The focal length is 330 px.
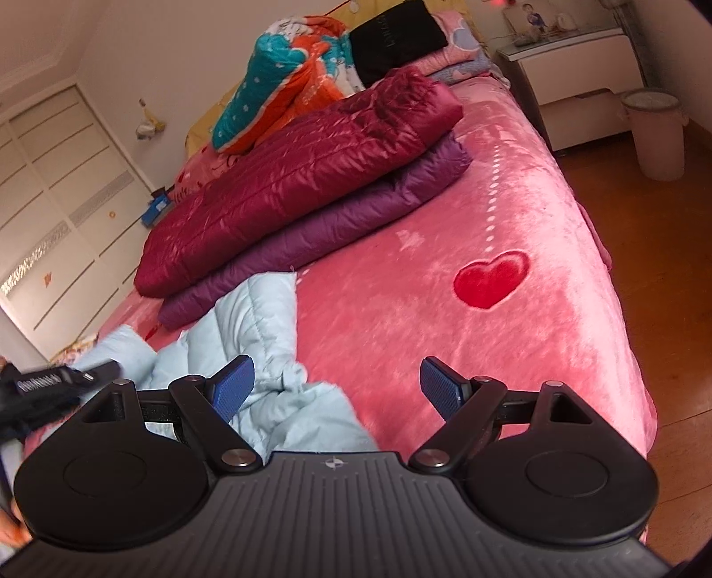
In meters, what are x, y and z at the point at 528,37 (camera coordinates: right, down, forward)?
(0.727, -1.038, 0.879)

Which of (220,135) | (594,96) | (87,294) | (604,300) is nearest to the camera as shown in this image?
(604,300)

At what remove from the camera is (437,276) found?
0.26 meters

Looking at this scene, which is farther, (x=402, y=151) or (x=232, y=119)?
(x=232, y=119)

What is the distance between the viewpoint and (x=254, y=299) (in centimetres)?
27.7

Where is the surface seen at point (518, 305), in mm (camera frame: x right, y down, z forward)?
(109, 9, 194)

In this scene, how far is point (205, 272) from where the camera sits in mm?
381

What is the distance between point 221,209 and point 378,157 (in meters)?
0.20

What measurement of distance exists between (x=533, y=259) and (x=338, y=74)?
3.358 feet

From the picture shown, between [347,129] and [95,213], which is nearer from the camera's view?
[347,129]

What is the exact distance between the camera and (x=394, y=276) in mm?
290

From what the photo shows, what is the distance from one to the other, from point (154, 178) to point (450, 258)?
2628mm

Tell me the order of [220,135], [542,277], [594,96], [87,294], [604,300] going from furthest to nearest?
[87,294]
[220,135]
[594,96]
[542,277]
[604,300]

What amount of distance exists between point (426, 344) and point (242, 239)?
0.24m

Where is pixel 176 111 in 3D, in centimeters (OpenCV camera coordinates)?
(-113.8, -117.7, 168.6)

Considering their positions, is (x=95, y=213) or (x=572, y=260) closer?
(x=572, y=260)

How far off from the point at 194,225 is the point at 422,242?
0.30 metres

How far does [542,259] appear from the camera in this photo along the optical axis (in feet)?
0.69

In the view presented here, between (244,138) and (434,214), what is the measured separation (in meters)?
1.09

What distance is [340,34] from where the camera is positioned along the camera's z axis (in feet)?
3.23

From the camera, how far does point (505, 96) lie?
592 mm

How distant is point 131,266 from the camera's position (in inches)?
80.30

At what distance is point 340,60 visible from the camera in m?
0.95
